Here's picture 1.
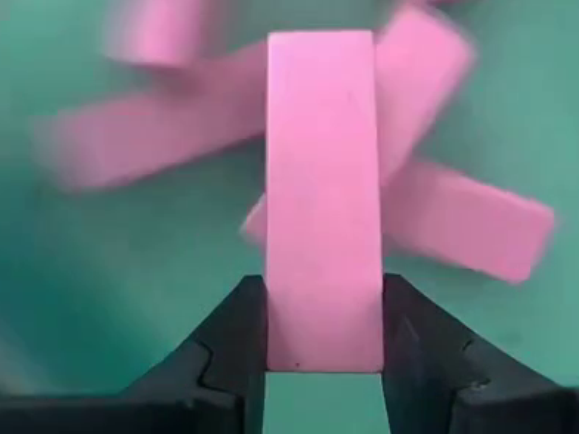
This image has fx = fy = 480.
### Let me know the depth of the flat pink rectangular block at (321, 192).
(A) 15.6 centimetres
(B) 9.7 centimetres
B

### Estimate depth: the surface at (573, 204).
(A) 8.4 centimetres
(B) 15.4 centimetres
B

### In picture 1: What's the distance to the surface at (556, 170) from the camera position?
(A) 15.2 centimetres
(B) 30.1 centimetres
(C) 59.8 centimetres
A

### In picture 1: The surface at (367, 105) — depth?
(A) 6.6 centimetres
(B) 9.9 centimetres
B

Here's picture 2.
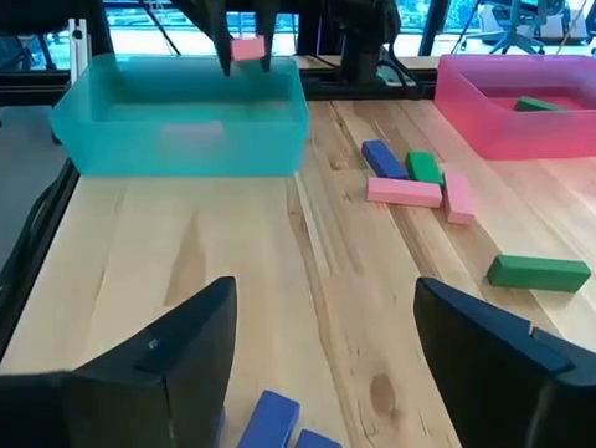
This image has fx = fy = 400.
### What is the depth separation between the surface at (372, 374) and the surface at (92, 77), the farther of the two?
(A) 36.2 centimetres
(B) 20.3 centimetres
B

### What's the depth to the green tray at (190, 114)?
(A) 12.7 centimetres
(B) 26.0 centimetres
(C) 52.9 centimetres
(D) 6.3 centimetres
C

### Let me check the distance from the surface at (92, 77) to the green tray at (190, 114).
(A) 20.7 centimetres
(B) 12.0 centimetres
B

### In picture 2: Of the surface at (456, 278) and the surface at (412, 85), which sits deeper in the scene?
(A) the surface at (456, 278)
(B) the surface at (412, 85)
B

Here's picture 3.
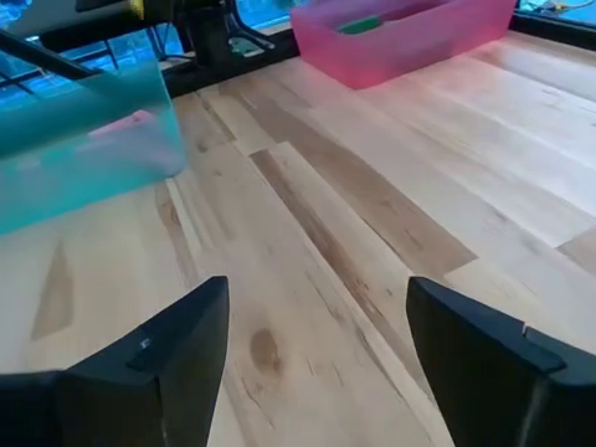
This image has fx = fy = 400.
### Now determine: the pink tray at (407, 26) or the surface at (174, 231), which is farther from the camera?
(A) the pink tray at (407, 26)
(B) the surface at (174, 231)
A

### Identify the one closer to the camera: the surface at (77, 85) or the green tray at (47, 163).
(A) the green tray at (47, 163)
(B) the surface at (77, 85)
A

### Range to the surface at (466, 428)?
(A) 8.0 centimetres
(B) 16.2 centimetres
A

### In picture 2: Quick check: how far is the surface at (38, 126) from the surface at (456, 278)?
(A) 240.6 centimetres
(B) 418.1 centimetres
A

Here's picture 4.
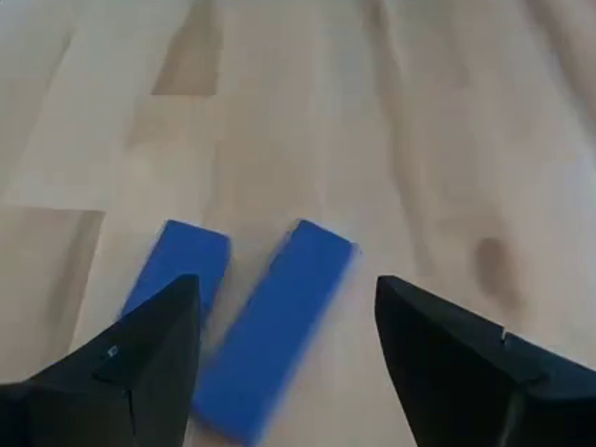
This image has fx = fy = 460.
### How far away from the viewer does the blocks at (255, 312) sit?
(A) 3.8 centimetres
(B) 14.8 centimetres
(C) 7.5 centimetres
B

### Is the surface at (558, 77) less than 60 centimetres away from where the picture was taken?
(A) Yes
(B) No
A

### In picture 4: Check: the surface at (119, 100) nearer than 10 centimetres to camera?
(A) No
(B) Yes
A

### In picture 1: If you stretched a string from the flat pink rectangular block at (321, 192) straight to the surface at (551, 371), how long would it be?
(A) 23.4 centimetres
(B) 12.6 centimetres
B

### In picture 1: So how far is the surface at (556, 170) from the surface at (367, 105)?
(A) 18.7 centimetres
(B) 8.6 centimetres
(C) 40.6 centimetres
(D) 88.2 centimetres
B

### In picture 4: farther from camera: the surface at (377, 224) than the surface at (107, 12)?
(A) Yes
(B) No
B

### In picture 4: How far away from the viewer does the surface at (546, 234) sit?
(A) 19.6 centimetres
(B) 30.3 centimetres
A

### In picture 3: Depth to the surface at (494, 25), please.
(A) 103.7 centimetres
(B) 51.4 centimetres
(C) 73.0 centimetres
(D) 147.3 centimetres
B

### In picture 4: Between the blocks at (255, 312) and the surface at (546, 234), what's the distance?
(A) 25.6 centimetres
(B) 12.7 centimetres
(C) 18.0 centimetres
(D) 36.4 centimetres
B

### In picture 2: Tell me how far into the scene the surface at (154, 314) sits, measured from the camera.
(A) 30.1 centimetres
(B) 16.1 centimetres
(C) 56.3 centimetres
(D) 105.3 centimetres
A

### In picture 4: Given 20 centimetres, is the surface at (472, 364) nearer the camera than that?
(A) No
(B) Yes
B

